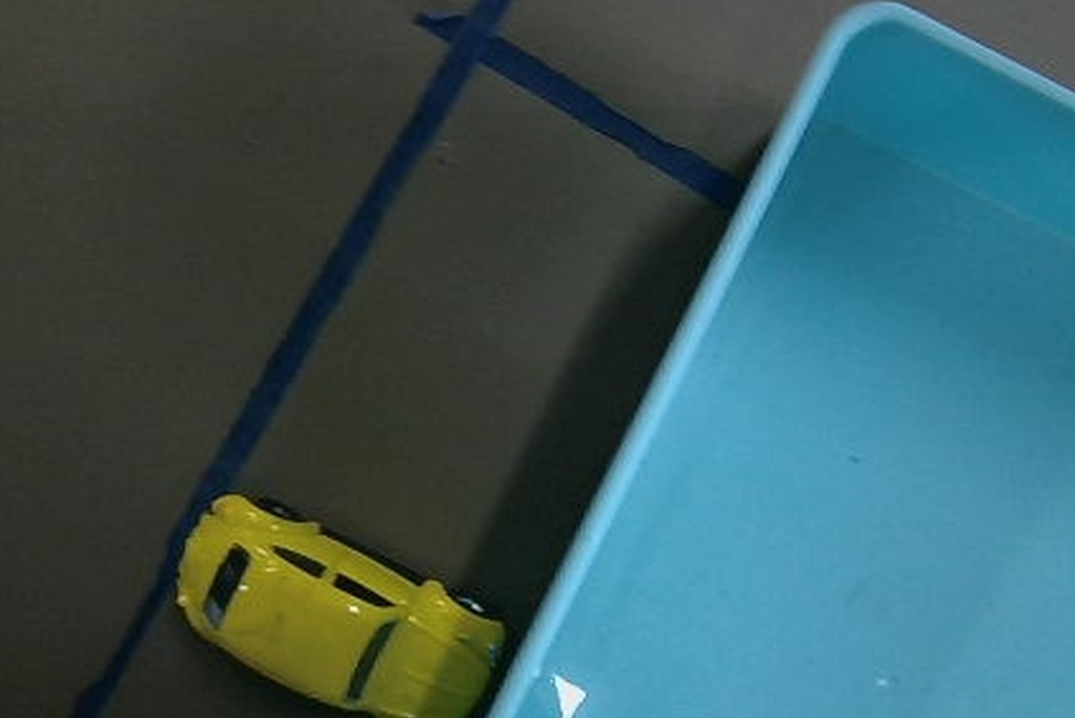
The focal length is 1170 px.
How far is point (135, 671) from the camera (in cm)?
39.9
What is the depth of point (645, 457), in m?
0.383
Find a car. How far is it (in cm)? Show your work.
Position in the image: (330, 617)
Edge pixels: (186, 544), (480, 693)
Size in the image = √((480 - 186)² + (693 - 544)²) = 330 px
Actual size ≈ 10.5 cm
Distance = focal length × actual size / size in the image = 1170 × 10.5 / 330 = 37.2 cm
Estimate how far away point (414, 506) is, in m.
0.389
